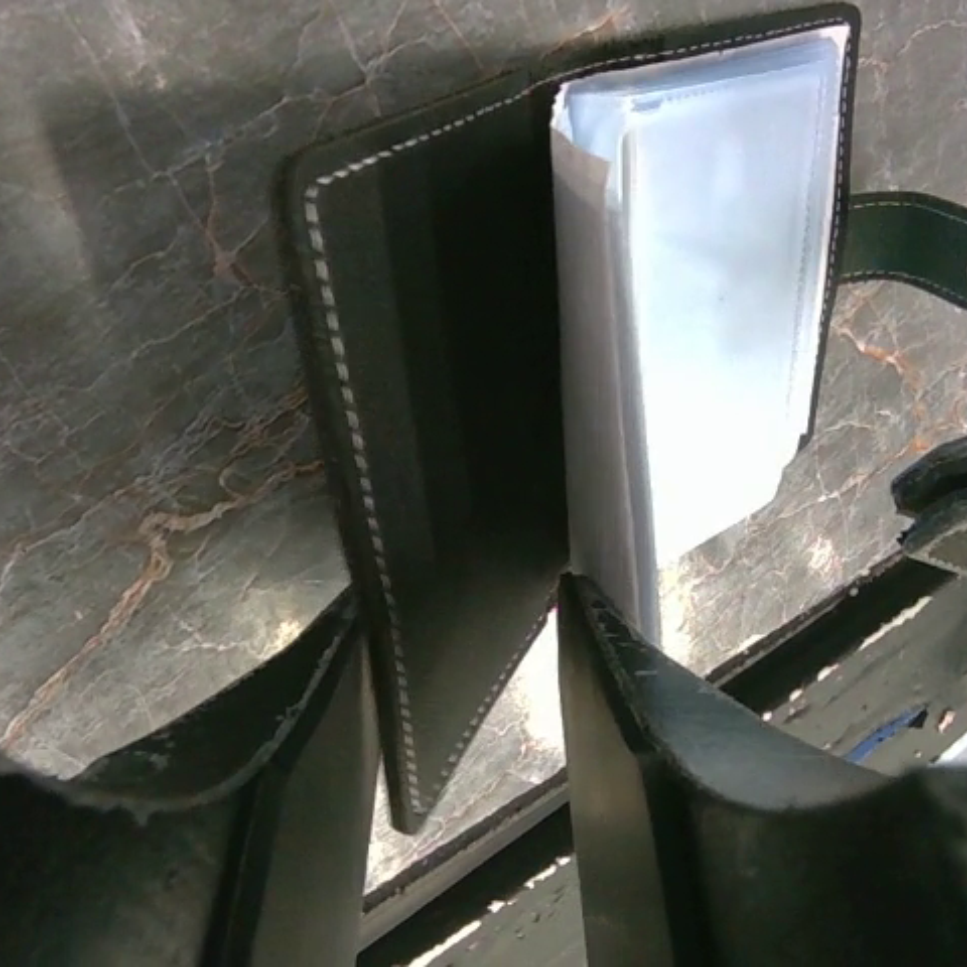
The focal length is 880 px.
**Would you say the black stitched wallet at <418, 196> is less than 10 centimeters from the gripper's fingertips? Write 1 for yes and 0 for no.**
1

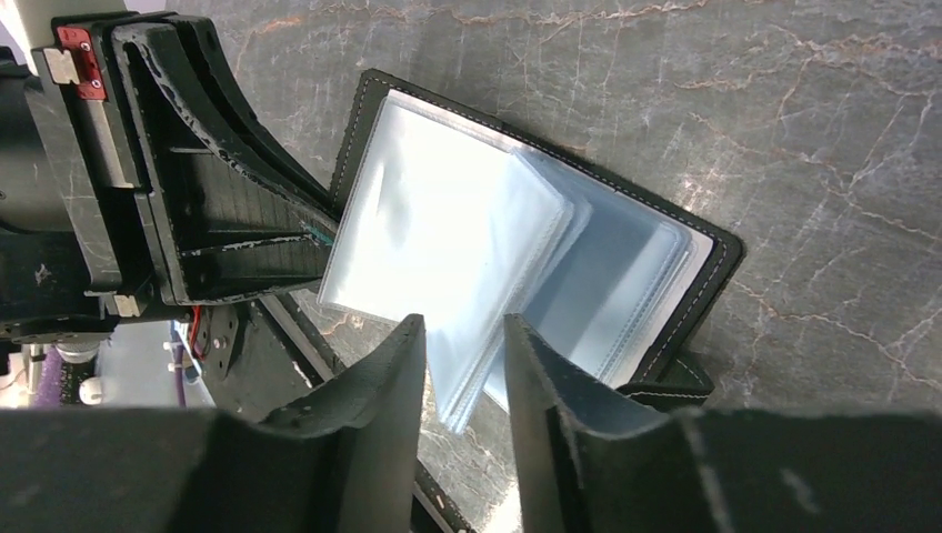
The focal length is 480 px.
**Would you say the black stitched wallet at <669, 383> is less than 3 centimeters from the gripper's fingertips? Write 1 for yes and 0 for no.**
0

